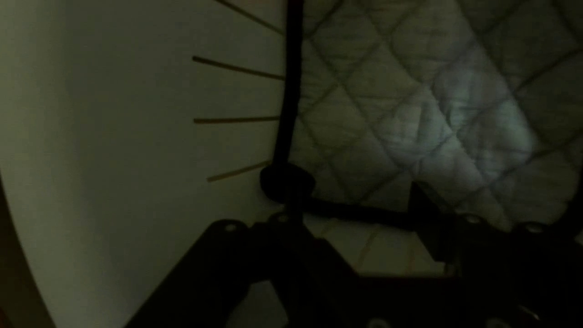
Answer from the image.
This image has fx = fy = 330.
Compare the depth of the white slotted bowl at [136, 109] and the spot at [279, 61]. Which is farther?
spot at [279, 61]
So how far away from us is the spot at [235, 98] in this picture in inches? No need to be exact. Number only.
6
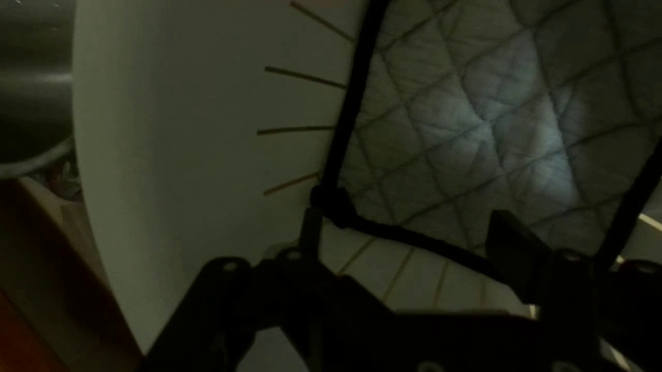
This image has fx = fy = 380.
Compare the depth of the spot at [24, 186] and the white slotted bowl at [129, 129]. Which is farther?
spot at [24, 186]
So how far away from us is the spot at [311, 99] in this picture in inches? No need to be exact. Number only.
8
